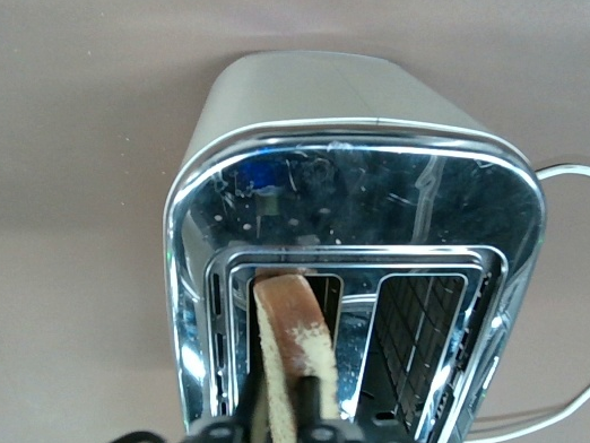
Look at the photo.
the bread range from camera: 15.6 cm.
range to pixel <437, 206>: 15.6 cm.
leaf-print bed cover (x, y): Not in view.
